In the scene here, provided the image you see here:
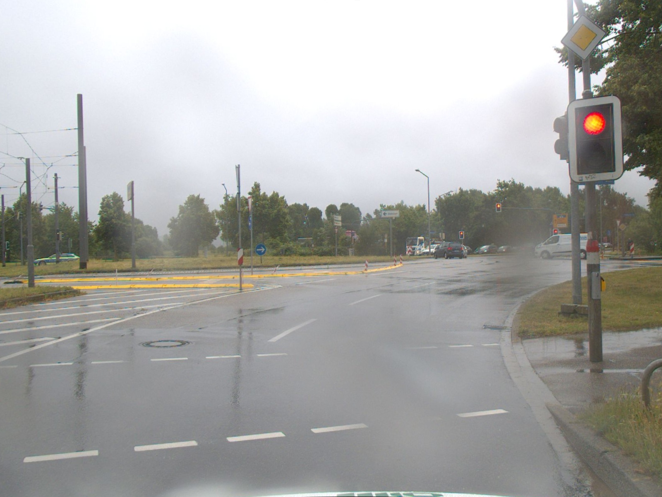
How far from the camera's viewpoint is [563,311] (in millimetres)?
12546

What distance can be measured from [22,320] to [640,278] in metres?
19.1

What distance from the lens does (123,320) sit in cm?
1287

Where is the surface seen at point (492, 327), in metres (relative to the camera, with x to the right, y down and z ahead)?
(2.97, 1.39, 12.20)

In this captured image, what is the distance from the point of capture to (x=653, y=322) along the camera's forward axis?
457 inches

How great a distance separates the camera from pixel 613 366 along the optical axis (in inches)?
314

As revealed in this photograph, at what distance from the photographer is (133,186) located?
105 feet

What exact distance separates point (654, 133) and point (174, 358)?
12282mm

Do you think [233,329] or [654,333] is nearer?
[654,333]

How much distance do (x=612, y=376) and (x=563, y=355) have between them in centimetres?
120

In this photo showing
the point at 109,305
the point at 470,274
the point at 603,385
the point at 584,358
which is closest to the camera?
the point at 603,385

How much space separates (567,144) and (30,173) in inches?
610

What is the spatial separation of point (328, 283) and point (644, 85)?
11.8 m

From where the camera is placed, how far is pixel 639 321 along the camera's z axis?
11.5 m

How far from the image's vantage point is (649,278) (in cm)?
2290

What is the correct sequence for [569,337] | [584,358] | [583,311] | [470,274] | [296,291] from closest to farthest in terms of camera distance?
[584,358], [569,337], [583,311], [296,291], [470,274]

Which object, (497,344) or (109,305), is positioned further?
(109,305)

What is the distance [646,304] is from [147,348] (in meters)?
11.1

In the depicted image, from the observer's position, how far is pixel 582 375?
25.1ft

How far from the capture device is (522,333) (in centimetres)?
1089

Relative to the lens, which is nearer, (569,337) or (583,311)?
(569,337)

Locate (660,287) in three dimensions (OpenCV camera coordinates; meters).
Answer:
(9.76, 1.09, 19.48)

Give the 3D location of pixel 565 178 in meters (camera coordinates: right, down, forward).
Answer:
(3.00, -0.85, 8.43)
